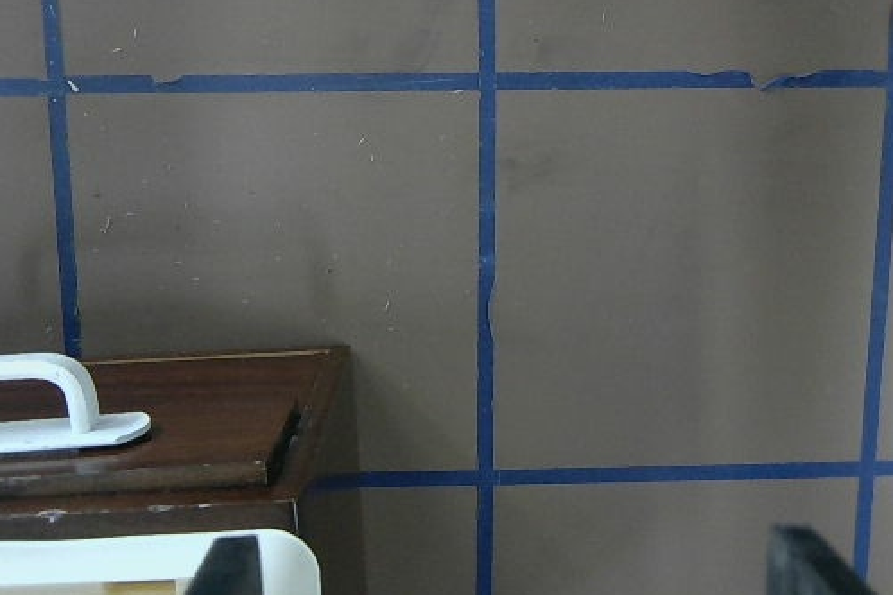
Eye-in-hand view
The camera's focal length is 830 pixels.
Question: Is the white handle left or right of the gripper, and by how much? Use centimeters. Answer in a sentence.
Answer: The left/right displacement of the white handle relative to the tool tip is 17.3 centimetres left.

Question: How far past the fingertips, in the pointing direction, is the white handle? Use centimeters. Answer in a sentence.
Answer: Depth-wise, along the approach, the white handle lies in front of the fingers by 17.6 centimetres.

